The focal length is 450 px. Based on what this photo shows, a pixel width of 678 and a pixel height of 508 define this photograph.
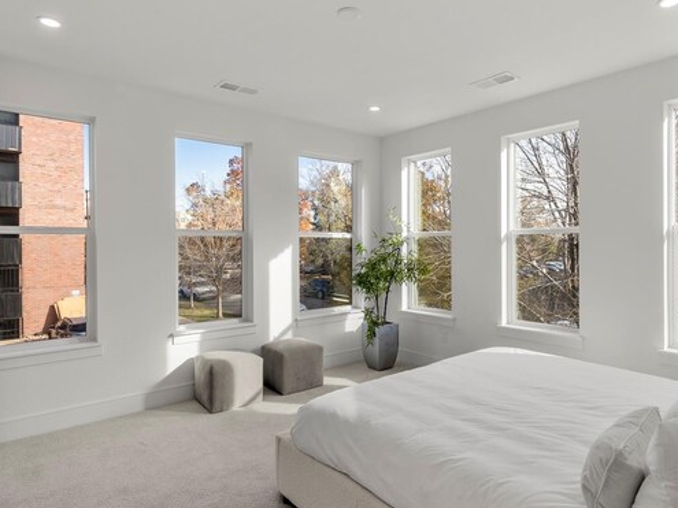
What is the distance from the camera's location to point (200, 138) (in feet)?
14.3

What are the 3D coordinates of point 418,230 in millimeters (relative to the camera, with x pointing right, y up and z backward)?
(943, 276, -5288)

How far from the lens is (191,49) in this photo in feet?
10.2

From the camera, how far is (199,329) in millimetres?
4336

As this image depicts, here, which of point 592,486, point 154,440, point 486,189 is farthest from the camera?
point 486,189

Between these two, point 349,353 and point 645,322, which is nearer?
point 645,322

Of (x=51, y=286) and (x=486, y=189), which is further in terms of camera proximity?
(x=486, y=189)

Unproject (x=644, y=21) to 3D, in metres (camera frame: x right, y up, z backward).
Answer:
(1.80, 1.37, -2.52)

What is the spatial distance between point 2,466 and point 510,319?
3997mm

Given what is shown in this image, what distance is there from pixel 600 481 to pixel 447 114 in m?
3.88

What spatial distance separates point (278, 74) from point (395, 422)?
2.72m

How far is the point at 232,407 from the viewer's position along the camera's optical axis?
12.7ft

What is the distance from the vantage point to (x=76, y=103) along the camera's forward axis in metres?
3.63

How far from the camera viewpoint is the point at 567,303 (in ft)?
12.7

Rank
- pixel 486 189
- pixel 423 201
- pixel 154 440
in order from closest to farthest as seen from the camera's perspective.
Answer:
pixel 154 440, pixel 486 189, pixel 423 201

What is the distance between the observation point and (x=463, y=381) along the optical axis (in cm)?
251

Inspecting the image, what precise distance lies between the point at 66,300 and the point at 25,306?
0.85ft

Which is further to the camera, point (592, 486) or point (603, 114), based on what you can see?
point (603, 114)

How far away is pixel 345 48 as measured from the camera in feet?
9.88

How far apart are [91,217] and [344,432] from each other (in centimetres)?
287

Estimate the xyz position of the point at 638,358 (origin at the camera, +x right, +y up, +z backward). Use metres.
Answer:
(2.26, -0.78, -3.27)

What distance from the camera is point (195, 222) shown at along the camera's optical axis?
4.39m

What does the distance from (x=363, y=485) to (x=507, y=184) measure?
10.7ft
